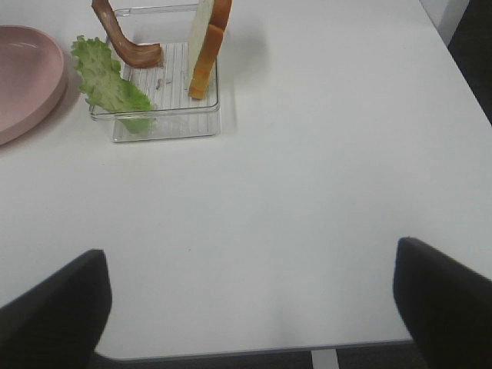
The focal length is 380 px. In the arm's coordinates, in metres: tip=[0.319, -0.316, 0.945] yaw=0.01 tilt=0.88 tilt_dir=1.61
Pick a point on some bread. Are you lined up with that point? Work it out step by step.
Bread: at (211, 19)
Going straight down, the gripper lands at: (247, 341)
Offset right in the image ~ -0.033 m
Offset up in the image ~ 0.281 m
Image right, in the arm's axes = (cos(yaw), sin(yaw)) = (cos(0.01), sin(0.01)) = (1.000, 0.010)
Image up, in the arm's axes = (-sin(yaw), cos(yaw)) = (-0.010, 1.000)
Move = offset right * image right + offset up * image up = -0.033 * (1.000, 0.010) + 0.281 * (-0.010, 1.000) = (-0.036, 0.281) m
New position = tip + move = (0.319, -0.316) + (-0.036, 0.281) = (0.283, -0.035) m
Distance to move = sqrt((-0.036)**2 + 0.281**2) = 0.283 m
Lined up (within 0.02 m)? 0.283 >= 0.02, so no
